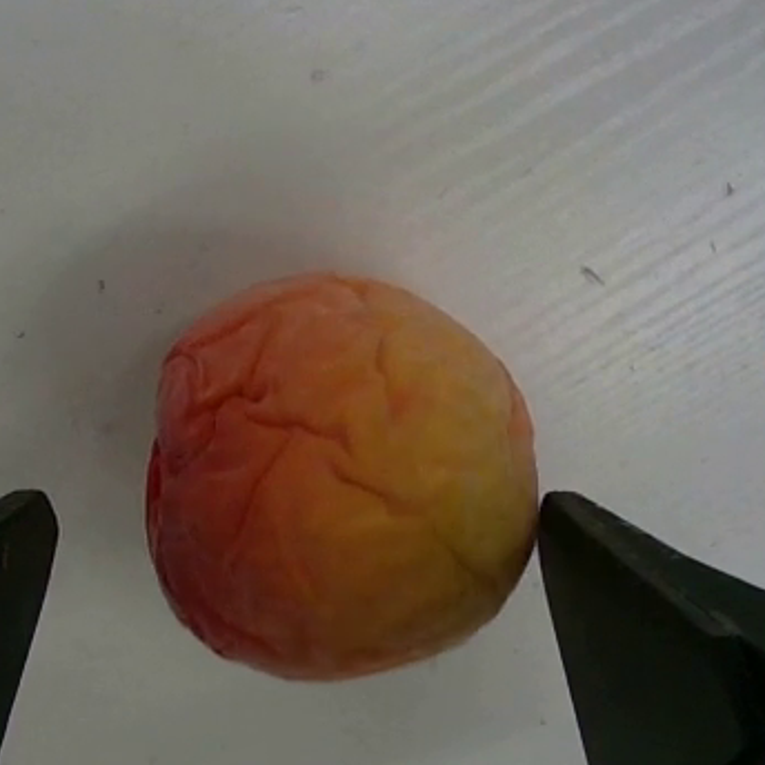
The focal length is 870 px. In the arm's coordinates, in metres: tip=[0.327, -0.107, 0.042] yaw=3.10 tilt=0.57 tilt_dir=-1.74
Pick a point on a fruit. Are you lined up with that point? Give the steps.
Fruit: at (343, 483)
Where the gripper would land: (291, 513)
Error right in the picture: about 0.006 m
Error up in the picture: about 0.016 m
Picture right, in the arm's axes = (cos(yaw), sin(yaw)) = (cos(3.10), sin(3.10)) = (-0.999, 0.042)
Picture up, in the arm's axes = (-sin(yaw), cos(yaw)) = (-0.042, -0.999)
Move = error right * picture right + error up * picture up = 0.006 * (-0.999, 0.042) + 0.016 * (-0.042, -0.999) = (-0.007, -0.016) m
Target = tip + move = (0.327, -0.107) + (-0.007, -0.016) = (0.320, -0.123) m
Distance to move = sqrt((-0.007)^2 + (-0.016)^2) = 0.017 m
Lined up (within 0.02 m)? 0.017 < 0.02, so yes
